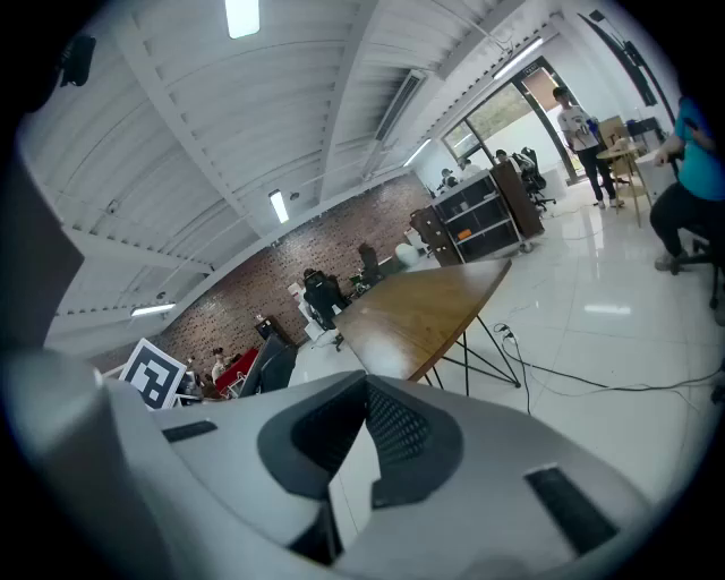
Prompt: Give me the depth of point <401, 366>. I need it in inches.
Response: 14.7 in from the camera.

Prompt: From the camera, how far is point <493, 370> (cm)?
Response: That's 77.2 cm.

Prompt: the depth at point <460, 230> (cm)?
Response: 199.1 cm.

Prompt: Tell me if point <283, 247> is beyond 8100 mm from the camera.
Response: no

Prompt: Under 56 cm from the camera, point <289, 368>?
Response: yes

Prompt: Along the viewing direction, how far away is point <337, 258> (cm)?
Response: Its depth is about 391.6 cm.

